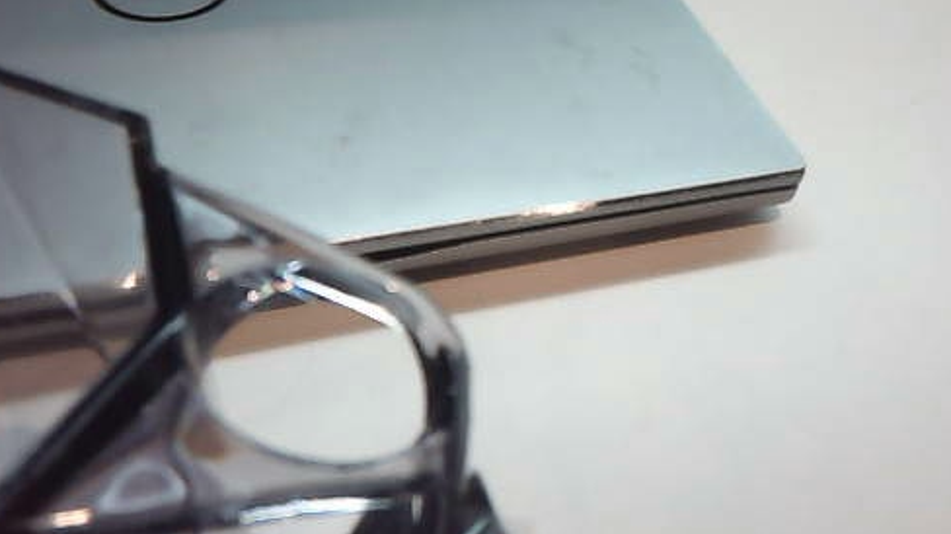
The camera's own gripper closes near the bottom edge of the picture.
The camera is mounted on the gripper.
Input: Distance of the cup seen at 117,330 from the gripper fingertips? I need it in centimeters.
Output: ~13.2 centimeters
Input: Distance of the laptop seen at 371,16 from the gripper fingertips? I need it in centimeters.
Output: ~19.2 centimeters
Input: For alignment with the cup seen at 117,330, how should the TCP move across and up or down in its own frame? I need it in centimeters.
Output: 8.2 centimeters left, then 5.2 centimeters down
